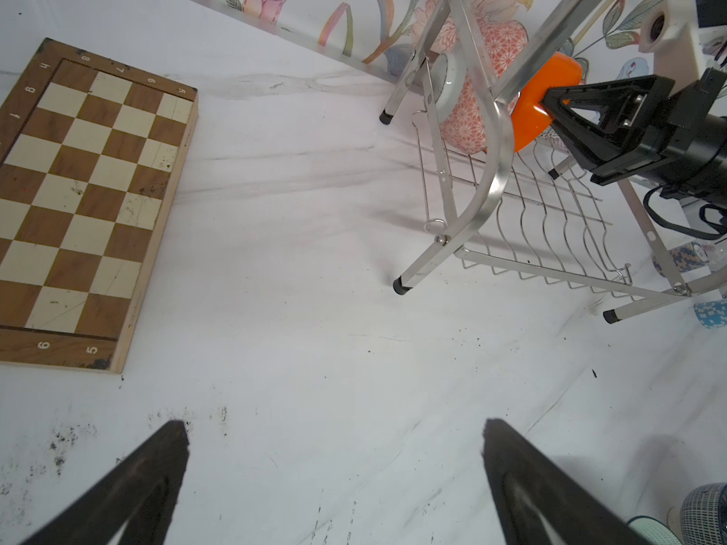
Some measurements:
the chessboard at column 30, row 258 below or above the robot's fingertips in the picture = above
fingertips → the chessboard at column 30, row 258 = 23 cm
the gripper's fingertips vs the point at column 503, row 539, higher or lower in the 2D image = higher
